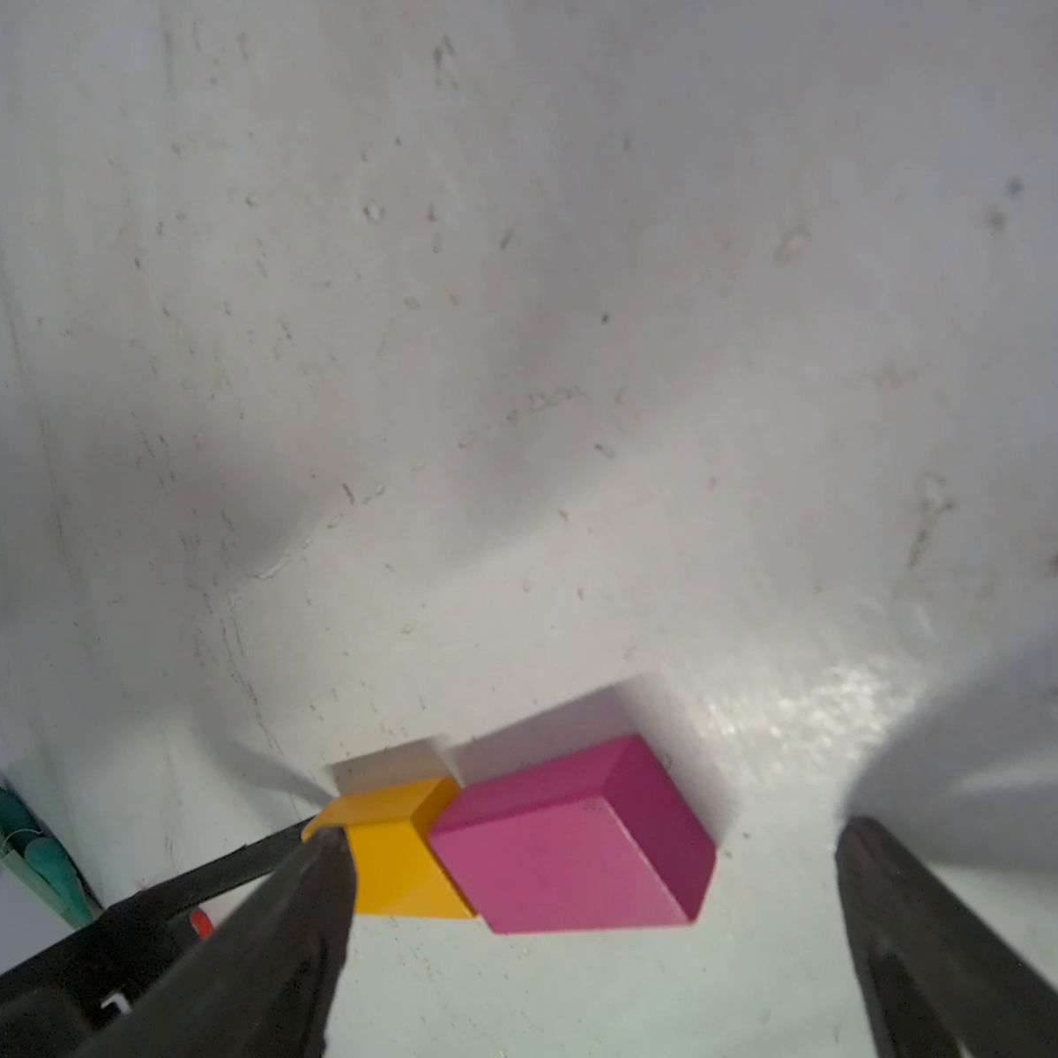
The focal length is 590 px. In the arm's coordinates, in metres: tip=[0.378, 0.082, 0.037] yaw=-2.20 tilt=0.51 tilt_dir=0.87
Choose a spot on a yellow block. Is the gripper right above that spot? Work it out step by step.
Yellow block: at (385, 821)
Spot straight below the gripper: (623, 806)
Error right in the image ~ -0.063 m
Error up in the image ~ -0.038 m
Image right, in the arm's axes = (cos(yaw), sin(yaw)) = (cos(-2.20), sin(-2.20)) = (-0.589, -0.808)
Image up, in the arm's axes = (-sin(yaw), cos(yaw)) = (0.808, -0.589)
Move = error right * image right + error up * image up = -0.063 * (-0.589, -0.808) + (-0.038) * (0.808, -0.589) = (0.006, 0.073) m
New position = tip + move = (0.378, 0.082) + (0.006, 0.073) = (0.384, 0.155) m
Distance to move = sqrt(0.006**2 + 0.073**2) = 0.073 m
Lined up (within 0.02 m)? 0.073 >= 0.02, so no
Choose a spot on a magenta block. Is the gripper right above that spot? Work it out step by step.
Magenta block: at (574, 843)
Spot straight below the gripper: (623, 806)
Error right in the image ~ -0.008 m
Error up in the image ~ -0.012 m
Image right, in the arm's axes = (cos(yaw), sin(yaw)) = (cos(-2.20), sin(-2.20)) = (-0.589, -0.808)
Image up, in the arm's axes = (-sin(yaw), cos(yaw)) = (0.808, -0.589)
Move = error right * image right + error up * image up = -0.008 * (-0.589, -0.808) + (-0.012) * (0.808, -0.589) = (-0.005, 0.014) m
New position = tip + move = (0.378, 0.082) + (-0.005, 0.014) = (0.373, 0.096) m
Distance to move = sqrt((-0.005)**2 + 0.014**2) = 0.015 m
Lined up (within 0.02 m)? 0.015 < 0.02, so yes
